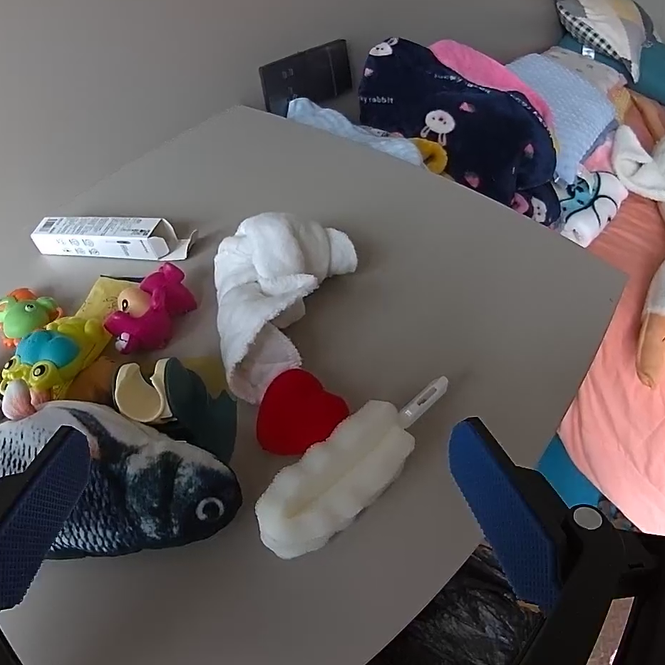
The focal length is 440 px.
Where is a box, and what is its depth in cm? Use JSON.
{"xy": [98, 236], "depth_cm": 34.1}
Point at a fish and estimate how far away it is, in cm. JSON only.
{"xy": [141, 495], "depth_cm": 17.7}
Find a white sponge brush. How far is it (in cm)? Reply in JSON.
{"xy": [326, 481], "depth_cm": 16.8}
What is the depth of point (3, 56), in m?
0.320
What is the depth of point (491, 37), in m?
0.859
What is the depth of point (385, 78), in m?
0.551
